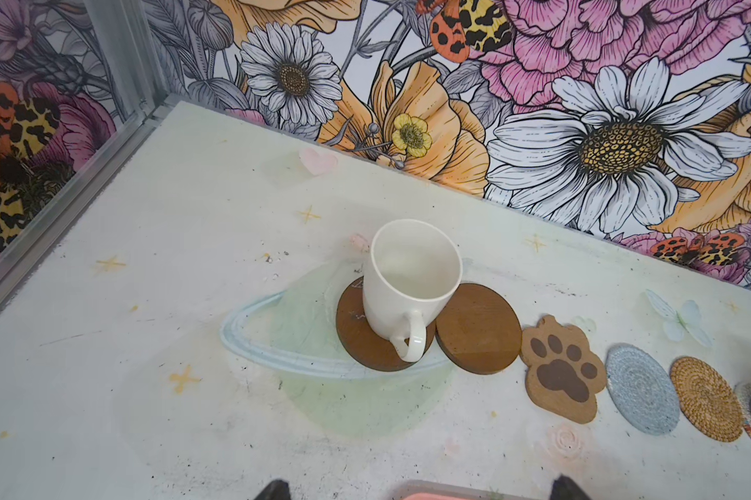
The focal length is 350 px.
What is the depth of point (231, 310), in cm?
34.9
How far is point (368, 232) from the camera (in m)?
0.450
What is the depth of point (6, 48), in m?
0.317
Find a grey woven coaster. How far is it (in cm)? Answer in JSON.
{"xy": [642, 391], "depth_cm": 44.4}
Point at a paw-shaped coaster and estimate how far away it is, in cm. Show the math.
Location: (566, 378)
Opposite edges: (521, 350), (604, 386)
Apparent size = √((604 − 521)² + (386 − 350)²) = 90 px
Physical size ≈ 11.3 cm
Distance = focal length × physical size ÷ apparent size = 350 × 11.3 ÷ 90 = 43.9 cm
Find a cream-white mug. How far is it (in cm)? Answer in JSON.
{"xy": [416, 265], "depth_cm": 35.1}
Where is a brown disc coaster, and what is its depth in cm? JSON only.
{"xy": [478, 334], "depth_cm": 40.7}
